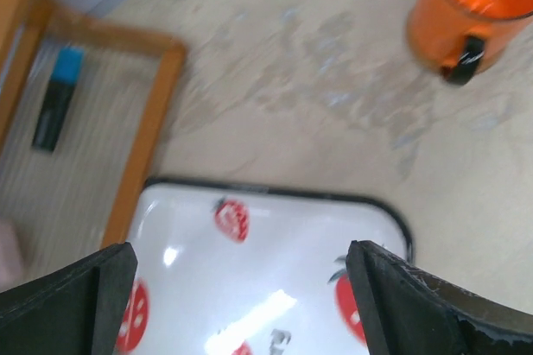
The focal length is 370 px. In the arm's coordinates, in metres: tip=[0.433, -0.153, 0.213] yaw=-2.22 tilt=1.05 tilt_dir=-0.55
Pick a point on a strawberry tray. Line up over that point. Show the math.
Strawberry tray: pixel (242, 322)
Where the gripper would land: (289, 258)
Offset right in the picture ≈ -0.042 m
Offset up in the picture ≈ -0.056 m
Picture right, in the arm's axes = (cos(yaw), sin(yaw)) = (cos(-2.22), sin(-2.22)) = (-0.605, -0.797)
Picture up, in the arm's axes = (-sin(yaw), cos(yaw)) = (0.797, -0.605)
Move = offset right × picture right + offset up × picture up = -0.042 × (-0.605, -0.797) + (-0.056) × (0.797, -0.605) = (-0.019, 0.067) m
Goal = tip + move = (0.433, -0.153) + (-0.019, 0.067) = (0.414, -0.086) m
Distance to move = √((-0.019)² + 0.067²) = 0.070 m
Lined up to begin with (within 0.02 m)? 0.070 ≥ 0.02, so no
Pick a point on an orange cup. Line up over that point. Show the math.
Orange cup: pixel (479, 17)
Where the gripper would land: (289, 258)
Offset right in the picture ≈ 0.142 m
Offset up in the picture ≈ 0.158 m
Picture right, in the arm's axes = (cos(yaw), sin(yaw)) = (cos(-2.22), sin(-2.22)) = (-0.605, -0.797)
Picture up, in the arm's axes = (-sin(yaw), cos(yaw)) = (0.797, -0.605)
Move = offset right × picture right + offset up × picture up = 0.142 × (-0.605, -0.797) + 0.158 × (0.797, -0.605) = (0.040, -0.209) m
Goal = tip + move = (0.433, -0.153) + (0.040, -0.209) = (0.473, -0.362) m
Distance to move = √(0.040² + (-0.209)²) = 0.213 m
Lined up to begin with (within 0.02 m)? 0.213 ≥ 0.02, so no
